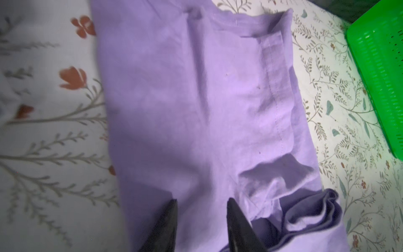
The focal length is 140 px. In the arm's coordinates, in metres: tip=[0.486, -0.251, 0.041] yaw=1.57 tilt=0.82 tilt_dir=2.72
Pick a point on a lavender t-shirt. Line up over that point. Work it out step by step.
Lavender t-shirt: at (196, 98)
Spot straight below the gripper: (194, 204)
Offset right in the picture ≈ 0.000 m
Offset up in the picture ≈ 0.077 m
Picture right, in the arm's axes = (cos(yaw), sin(yaw)) = (cos(1.57), sin(1.57)) = (0.001, 1.000)
Picture up, in the arm's axes = (-sin(yaw), cos(yaw)) = (-1.000, 0.001)
Move = offset right · picture right + offset up · picture up = 0.000 · (0.001, 1.000) + 0.077 · (-1.000, 0.001) = (-0.077, 0.000) m
Goal = tip + move = (0.486, -0.251) + (-0.077, 0.000) = (0.409, -0.251) m
Length of the move = √((-0.077)² + 0.000²) = 0.077 m
Lined up before the move (within 0.02 m)? 0.077 ≥ 0.02, so no
